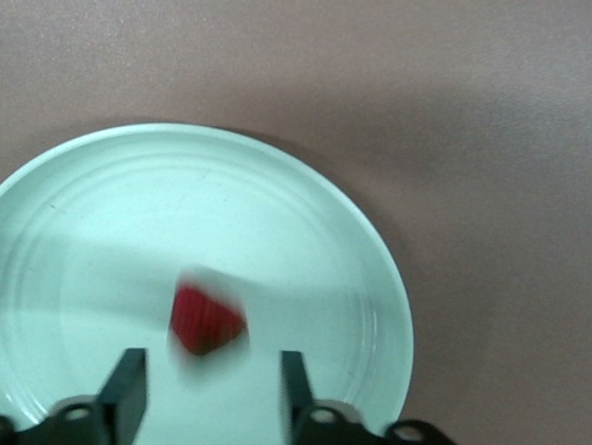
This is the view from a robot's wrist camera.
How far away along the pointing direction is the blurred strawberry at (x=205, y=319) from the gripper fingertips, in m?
0.038 meters
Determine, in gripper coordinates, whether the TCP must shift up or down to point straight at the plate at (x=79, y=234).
up
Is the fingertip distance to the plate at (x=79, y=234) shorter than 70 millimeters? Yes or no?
no
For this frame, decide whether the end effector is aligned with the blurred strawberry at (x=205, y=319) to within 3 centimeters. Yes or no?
yes
